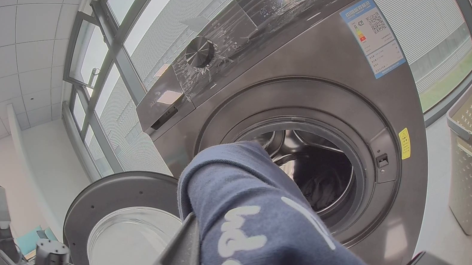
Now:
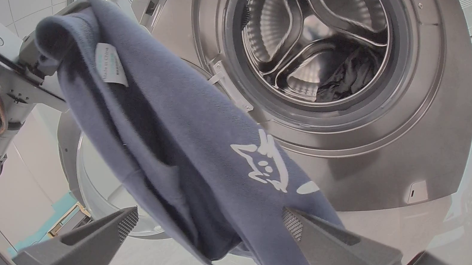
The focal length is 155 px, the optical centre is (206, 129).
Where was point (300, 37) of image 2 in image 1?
[282, 146]
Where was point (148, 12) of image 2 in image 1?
[154, 126]
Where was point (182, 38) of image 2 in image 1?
[182, 160]
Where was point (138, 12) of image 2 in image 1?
[144, 121]
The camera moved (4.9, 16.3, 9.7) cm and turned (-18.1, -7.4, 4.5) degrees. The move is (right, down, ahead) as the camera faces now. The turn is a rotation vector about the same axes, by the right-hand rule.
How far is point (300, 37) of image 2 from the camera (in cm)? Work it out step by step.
Match in image 1: (282, 146)
Lens distortion: too large to triangulate
Depth by eye ≈ 39.6 cm
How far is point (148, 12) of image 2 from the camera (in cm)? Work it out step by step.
Match in image 1: (154, 126)
Lens distortion: too large to triangulate
Depth by eye ≈ 32.1 cm
